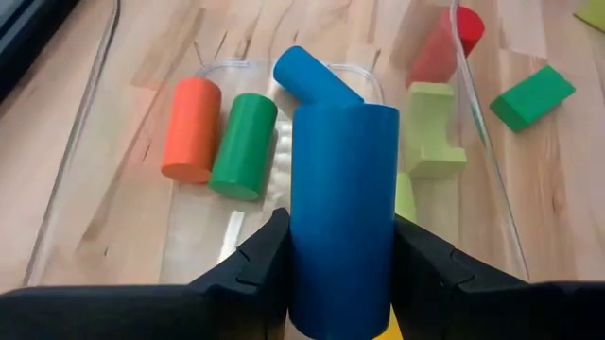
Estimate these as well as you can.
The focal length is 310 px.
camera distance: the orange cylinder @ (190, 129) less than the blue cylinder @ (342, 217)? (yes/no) no
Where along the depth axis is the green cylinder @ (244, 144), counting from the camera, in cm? 17.9
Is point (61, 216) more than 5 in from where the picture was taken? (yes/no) yes
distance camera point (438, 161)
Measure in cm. 19.0
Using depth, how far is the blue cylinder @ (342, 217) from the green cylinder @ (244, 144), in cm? 11.6
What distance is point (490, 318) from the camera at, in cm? 4.9
